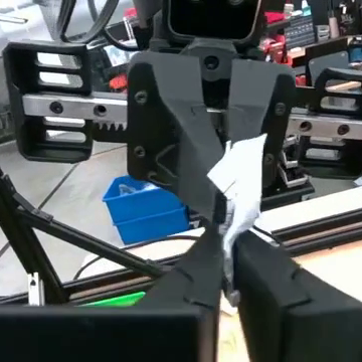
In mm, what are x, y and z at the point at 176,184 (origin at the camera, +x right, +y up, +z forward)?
(-2, -2, 141)

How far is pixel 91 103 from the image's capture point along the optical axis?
0.527ft

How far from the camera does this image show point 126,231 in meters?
2.349

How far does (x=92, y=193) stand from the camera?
345.0 centimetres

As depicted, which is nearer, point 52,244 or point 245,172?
point 245,172

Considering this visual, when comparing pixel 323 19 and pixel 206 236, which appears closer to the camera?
pixel 206 236

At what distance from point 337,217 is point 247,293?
25.20 inches

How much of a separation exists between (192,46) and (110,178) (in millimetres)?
3672

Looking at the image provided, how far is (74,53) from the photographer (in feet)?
0.518

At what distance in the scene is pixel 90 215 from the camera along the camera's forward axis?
296.2 centimetres

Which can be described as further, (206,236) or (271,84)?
(271,84)

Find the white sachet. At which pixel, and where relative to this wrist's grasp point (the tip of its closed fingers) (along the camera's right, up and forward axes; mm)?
(230,196), offset (0, 15, -15)

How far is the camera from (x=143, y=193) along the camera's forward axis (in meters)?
2.234

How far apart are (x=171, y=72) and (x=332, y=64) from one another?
84.16 inches

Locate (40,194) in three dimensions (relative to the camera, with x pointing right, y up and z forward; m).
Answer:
(-1.625, -0.158, 3.853)

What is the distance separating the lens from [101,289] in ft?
2.174

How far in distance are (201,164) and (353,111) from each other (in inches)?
4.49

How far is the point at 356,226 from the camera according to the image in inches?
23.91
